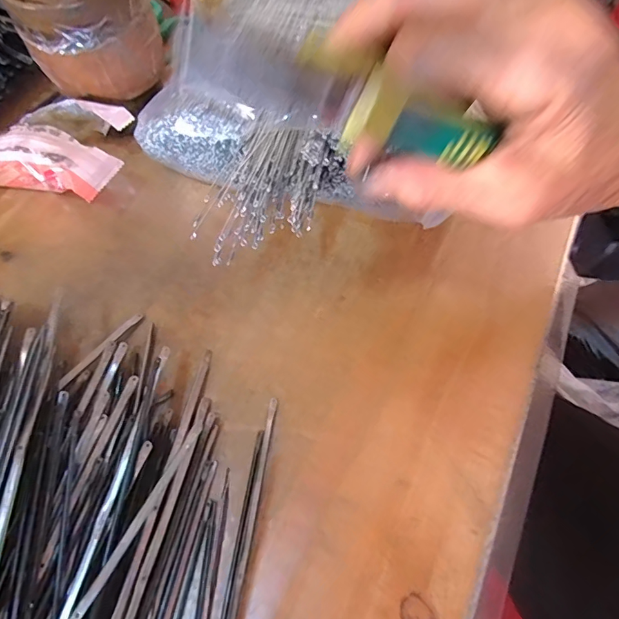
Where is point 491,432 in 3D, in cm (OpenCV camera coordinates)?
(10.7, 7.3, 25.8)

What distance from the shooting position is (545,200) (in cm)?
15.1

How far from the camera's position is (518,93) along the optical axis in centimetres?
13.2

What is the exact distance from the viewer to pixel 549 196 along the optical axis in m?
0.151

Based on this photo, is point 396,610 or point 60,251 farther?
point 60,251

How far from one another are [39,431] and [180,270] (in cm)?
13.0

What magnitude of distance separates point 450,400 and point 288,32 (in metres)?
0.267

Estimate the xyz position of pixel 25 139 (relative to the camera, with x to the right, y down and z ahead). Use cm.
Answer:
(-18.7, -11.2, 28.8)

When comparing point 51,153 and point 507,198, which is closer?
point 507,198

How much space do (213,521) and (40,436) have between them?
9.8cm

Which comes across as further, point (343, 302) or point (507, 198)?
point (343, 302)

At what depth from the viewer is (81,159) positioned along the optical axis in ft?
0.943

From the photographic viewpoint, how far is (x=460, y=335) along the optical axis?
11.19 inches

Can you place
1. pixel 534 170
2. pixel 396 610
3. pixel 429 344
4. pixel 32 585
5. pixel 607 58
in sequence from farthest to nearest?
pixel 429 344
pixel 396 610
pixel 32 585
pixel 534 170
pixel 607 58

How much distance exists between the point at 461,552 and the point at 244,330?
6.91 inches

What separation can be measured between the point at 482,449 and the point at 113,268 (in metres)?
0.263

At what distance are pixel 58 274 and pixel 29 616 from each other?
197mm

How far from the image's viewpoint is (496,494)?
0.245 m

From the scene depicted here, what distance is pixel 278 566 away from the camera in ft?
0.752

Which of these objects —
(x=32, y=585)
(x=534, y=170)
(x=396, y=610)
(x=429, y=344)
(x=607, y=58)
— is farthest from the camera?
(x=429, y=344)

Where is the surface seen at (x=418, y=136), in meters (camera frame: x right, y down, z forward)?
(0.034, -0.055, 0.139)

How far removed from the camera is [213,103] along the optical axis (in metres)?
0.266

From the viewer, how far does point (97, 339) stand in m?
0.278
